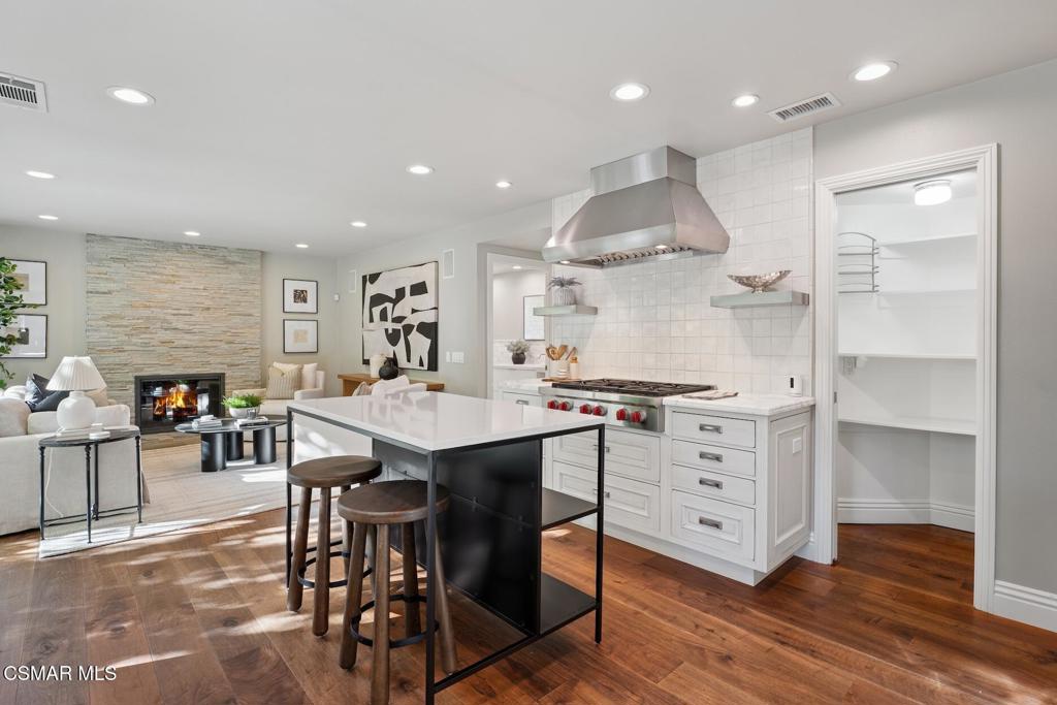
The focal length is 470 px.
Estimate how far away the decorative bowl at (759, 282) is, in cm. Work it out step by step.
Opposite edges: (727, 277), (791, 271)
Actual span ≈ 37.3 cm
Span in pixels = √((791 − 727)² + (277 − 271)²) = 64 px
Distance = focal length × actual span ÷ span in pixels = 470 × 37.3 ÷ 64 = 273.9 cm
